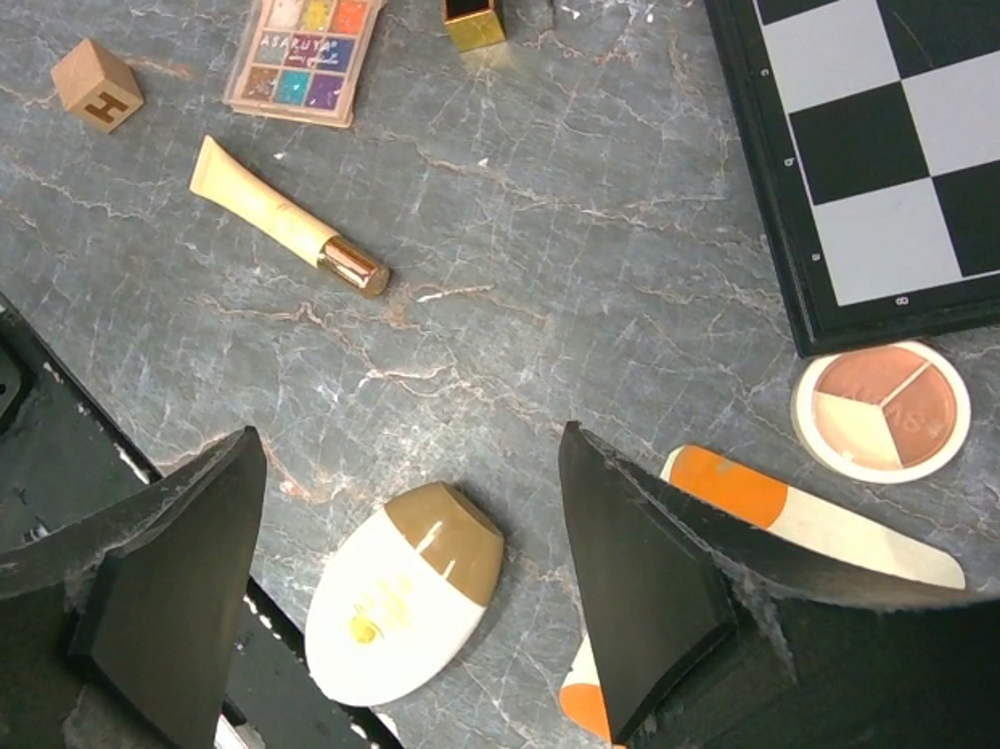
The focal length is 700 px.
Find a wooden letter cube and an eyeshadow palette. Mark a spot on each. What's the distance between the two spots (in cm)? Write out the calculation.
Wooden letter cube: pixel (97, 84), depth ≈ 35.6 cm
Eyeshadow palette: pixel (304, 50), depth ≈ 33.6 cm
Offset in the image plane ≈ 11.1 cm
Depth offset = 35.6 - 33.6 = 2.0 cm
Total distance = √(offset in the image plane² + depth offset²) = √(11.1² + 2.0²) = 11.3 cm
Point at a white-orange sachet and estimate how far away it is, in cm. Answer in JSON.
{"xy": [803, 516], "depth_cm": 24.2}
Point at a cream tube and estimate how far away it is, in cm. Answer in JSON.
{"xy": [278, 217], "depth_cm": 31.9}
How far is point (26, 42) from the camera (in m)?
0.423
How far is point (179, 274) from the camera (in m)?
0.357
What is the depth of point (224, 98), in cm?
34.7
